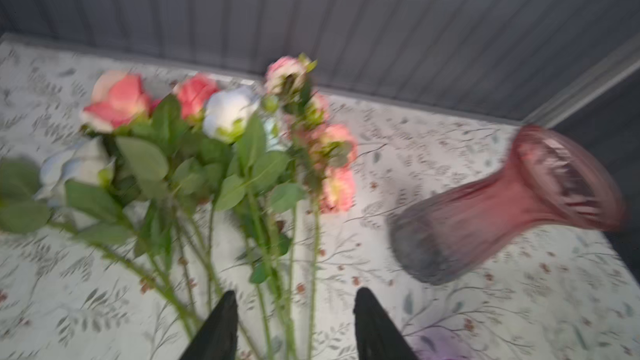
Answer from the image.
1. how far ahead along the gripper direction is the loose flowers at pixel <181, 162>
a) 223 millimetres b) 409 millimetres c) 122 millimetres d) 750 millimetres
a
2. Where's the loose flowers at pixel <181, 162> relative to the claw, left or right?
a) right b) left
b
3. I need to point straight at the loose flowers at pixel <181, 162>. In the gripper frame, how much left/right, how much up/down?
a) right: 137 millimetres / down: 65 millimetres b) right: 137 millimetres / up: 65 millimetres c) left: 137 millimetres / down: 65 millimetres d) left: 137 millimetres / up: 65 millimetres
c
